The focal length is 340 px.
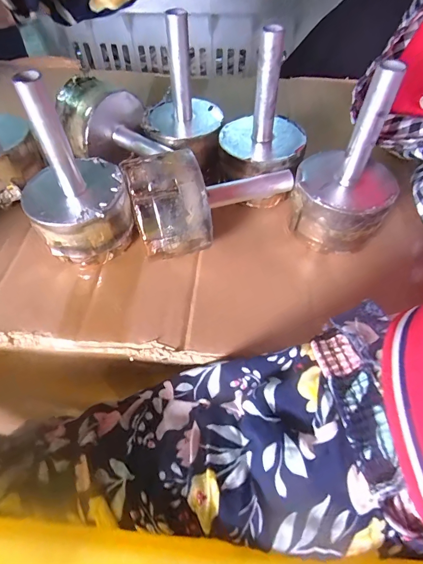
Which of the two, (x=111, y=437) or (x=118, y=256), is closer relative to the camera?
(x=111, y=437)

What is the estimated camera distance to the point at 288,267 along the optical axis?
22.8 cm

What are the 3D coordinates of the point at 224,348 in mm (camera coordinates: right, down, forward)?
(7, 37, 192)

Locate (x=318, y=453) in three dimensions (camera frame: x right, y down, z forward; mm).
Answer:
(43, 68, 134)

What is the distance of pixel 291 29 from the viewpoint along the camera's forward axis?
19.57 inches

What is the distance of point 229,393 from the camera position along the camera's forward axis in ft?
0.594

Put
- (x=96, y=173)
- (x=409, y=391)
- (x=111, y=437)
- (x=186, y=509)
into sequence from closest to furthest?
(x=409, y=391)
(x=186, y=509)
(x=111, y=437)
(x=96, y=173)

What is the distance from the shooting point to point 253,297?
0.701 feet

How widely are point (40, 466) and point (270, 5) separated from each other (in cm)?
60.3

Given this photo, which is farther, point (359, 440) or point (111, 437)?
point (111, 437)

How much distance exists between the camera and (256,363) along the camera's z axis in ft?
0.561

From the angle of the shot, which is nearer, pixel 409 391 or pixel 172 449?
pixel 409 391

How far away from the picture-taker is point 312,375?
0.151 meters

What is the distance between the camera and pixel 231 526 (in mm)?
136

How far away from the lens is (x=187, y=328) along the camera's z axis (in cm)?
19.8

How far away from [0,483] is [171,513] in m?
0.096

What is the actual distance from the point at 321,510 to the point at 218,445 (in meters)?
0.050

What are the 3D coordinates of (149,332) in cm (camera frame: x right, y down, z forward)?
(-3.6, 2.9, 19.6)

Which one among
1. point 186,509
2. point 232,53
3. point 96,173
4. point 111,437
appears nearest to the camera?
point 186,509

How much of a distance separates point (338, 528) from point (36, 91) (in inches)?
8.92

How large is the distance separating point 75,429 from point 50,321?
66 mm

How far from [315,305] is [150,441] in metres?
0.123

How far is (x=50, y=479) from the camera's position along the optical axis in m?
0.176
